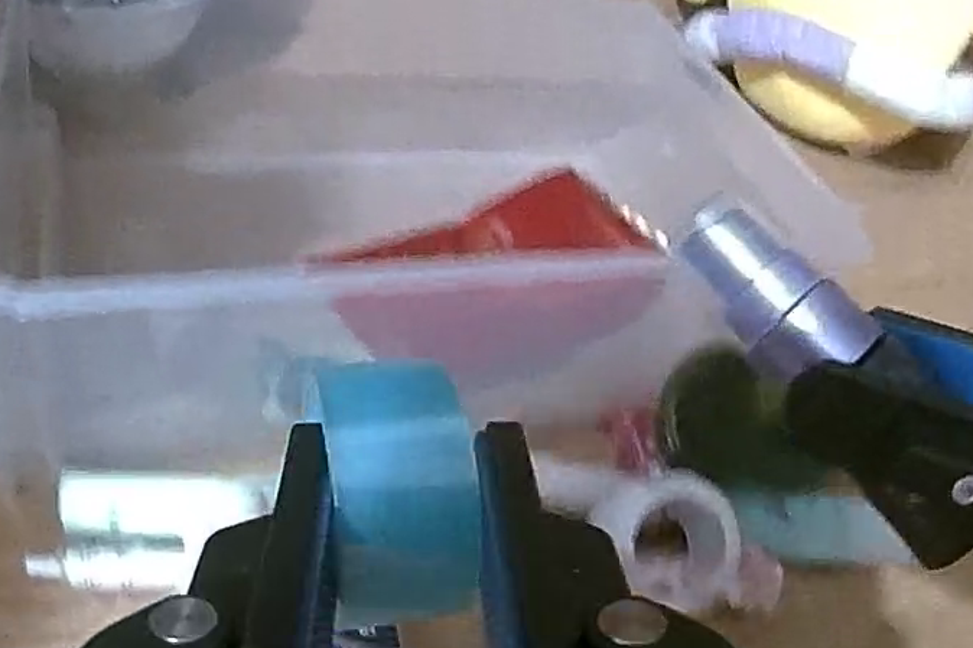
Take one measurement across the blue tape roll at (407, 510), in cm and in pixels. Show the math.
Physical size ≈ 3.6 cm
Edge pixels: (380, 362), (419, 618)
Apparent size = √((419 - 380)² + (618 - 362)²) = 259 px
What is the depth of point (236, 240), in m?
0.311
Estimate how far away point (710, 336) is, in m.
0.257
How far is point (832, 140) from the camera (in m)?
0.431
